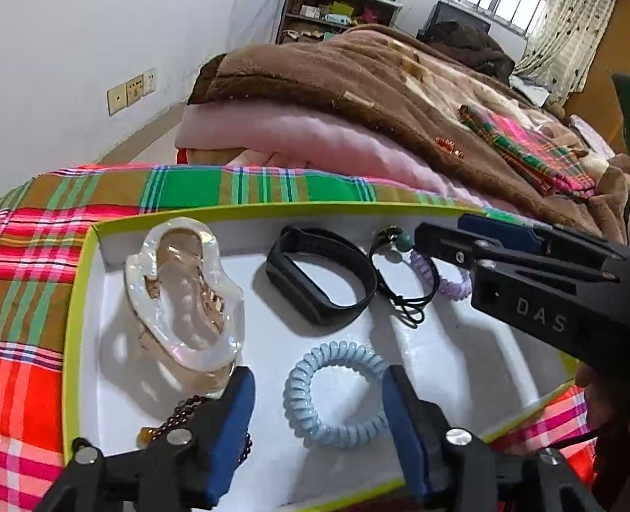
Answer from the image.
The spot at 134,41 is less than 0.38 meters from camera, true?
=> No.
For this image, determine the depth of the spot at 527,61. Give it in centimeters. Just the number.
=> 173.8
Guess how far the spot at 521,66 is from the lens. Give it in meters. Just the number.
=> 1.777
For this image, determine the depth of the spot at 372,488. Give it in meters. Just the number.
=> 0.098
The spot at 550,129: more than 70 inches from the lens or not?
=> No.
